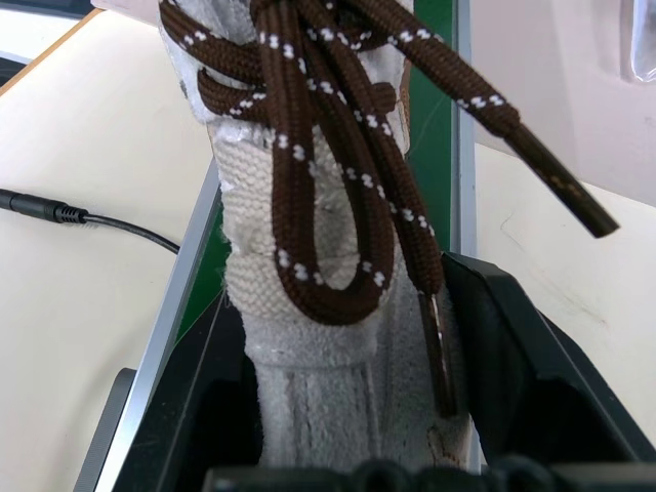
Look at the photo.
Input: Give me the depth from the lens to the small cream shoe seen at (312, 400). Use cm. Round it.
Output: The camera is 6 cm from the small cream shoe seen at (312, 400).
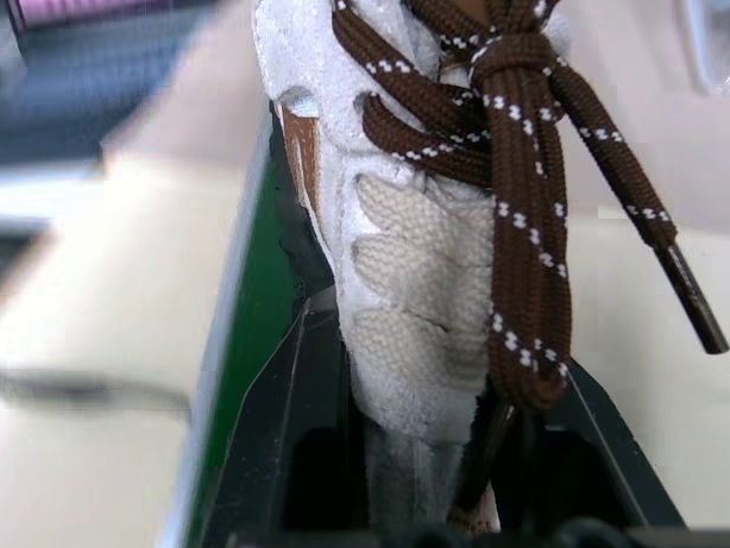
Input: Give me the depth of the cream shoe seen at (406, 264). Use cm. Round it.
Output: The camera is 6 cm from the cream shoe seen at (406, 264).
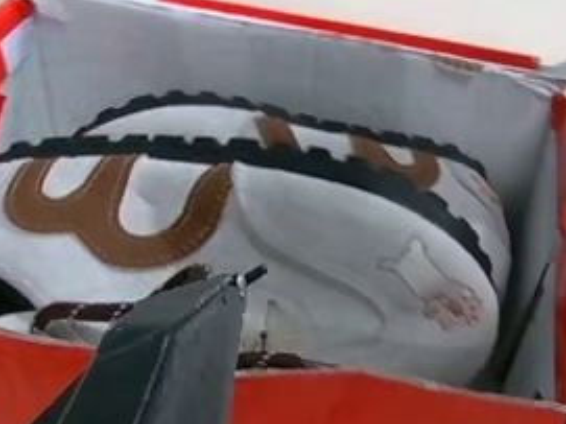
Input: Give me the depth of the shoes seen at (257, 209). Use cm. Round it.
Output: The camera is 22 cm from the shoes seen at (257, 209).
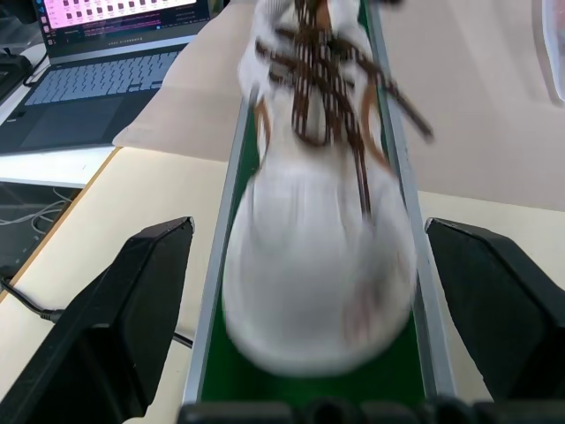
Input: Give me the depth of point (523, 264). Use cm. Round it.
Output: The camera is 7 cm from point (523, 264).
